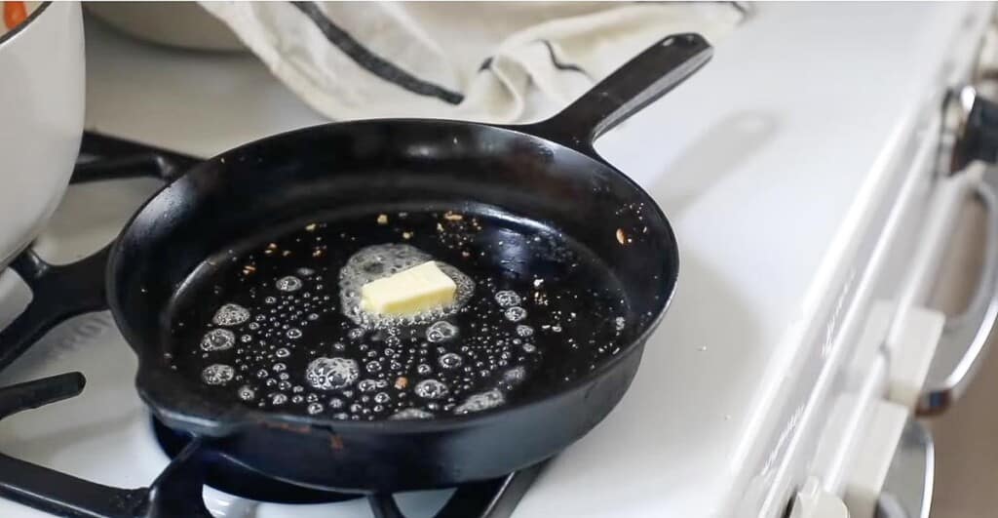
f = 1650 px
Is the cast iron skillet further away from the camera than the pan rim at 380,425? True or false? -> true
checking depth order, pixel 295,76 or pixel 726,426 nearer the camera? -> pixel 726,426
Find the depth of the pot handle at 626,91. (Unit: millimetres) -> 887 mm
